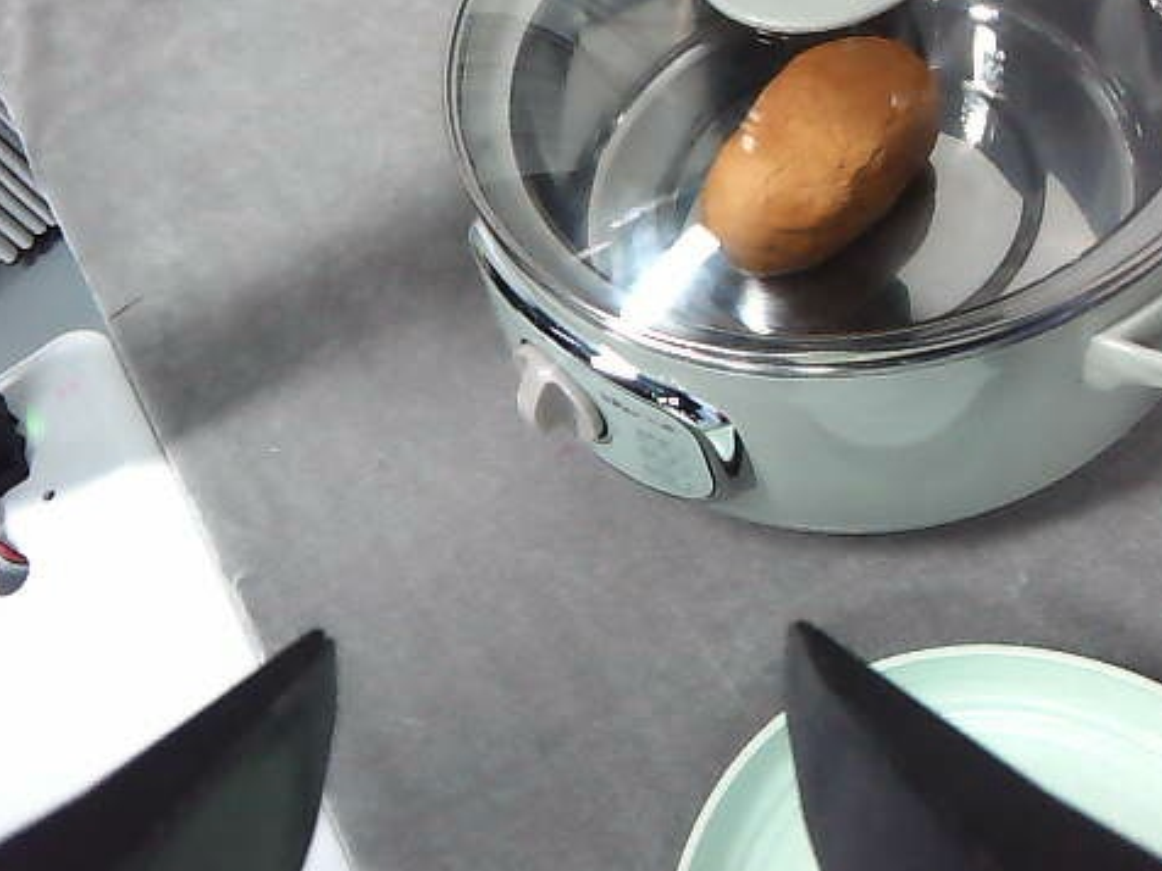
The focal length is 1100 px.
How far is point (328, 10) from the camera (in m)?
0.591
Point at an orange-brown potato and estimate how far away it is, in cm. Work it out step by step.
Pixel: (821, 152)
Opposite edges: (726, 250), (919, 57)
Size in pixels = sqrt((919 - 726)^2 + (250 - 57)^2) = 273 px
Physical size ≈ 8.8 cm
Distance from the camera = focal length * physical size / size in pixels = 1100 * 8.8 / 273 = 35.5 cm
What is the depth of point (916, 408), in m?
0.294
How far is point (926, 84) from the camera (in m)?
0.363
